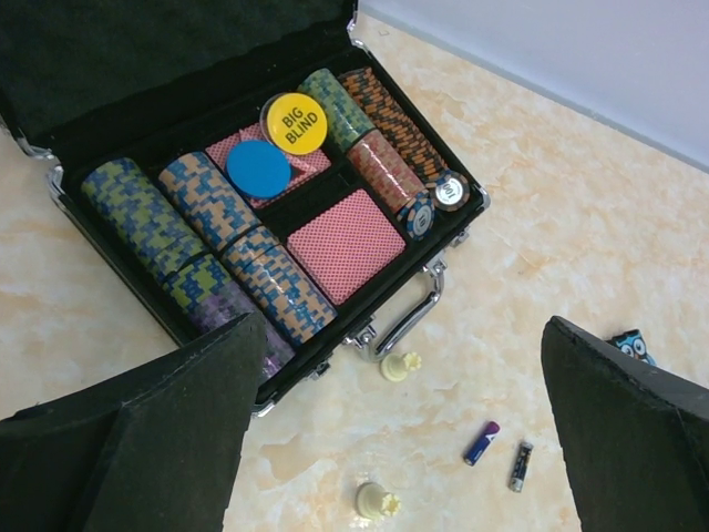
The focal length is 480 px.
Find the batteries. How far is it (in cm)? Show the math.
Pixel: (482, 442)
Opposite edges: (467, 462), (495, 422)
Span in the image = sqrt((495 - 467)**2 + (462 - 422)**2) = 49 px
True span ~ 4.3 cm
Distance = focal length * true span / span in the image = 480 * 4.3 / 49 = 42.1 cm
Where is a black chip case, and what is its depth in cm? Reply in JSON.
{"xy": [143, 67], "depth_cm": 32.4}
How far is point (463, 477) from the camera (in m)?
0.399
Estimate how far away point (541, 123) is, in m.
0.607
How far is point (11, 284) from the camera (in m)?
0.301
